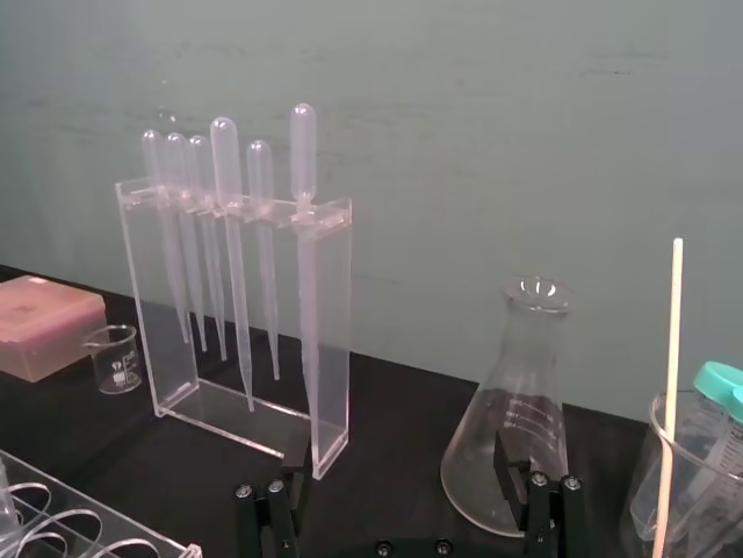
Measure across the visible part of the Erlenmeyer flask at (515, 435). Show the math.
True size ≈ 15.4 cm
Edge pixels: (482, 527), (567, 291)
Size in the image = √((567 − 482)² + (527 − 291)²) = 251 px
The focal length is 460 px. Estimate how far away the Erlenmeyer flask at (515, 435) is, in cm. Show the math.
Depth = focal length × true size / size in the image = 460 × 15.4 / 251 = 28.2 cm
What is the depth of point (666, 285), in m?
0.566
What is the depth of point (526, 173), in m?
0.589
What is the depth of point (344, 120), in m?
0.664
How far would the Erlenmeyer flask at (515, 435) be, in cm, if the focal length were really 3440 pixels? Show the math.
Depth = focal length × true size / size in the image = 3440 × 15.4 / 251 = 211.1 cm
